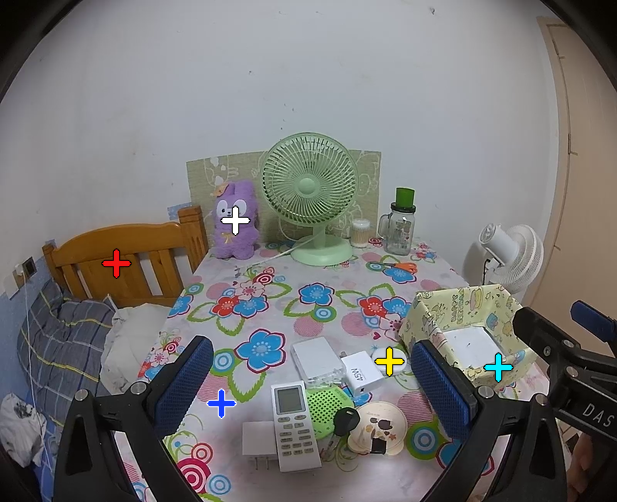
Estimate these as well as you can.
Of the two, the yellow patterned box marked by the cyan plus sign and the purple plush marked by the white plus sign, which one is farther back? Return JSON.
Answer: {"result": "purple plush"}
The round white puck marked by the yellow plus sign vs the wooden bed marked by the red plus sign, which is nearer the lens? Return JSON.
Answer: {"result": "round white puck"}
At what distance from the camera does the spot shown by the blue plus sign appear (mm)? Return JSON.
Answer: {"result_mm": 273}
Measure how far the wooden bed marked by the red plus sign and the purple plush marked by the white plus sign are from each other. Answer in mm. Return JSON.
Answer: {"result_mm": 546}
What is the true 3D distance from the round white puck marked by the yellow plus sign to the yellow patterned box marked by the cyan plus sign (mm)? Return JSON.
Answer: {"result_mm": 160}
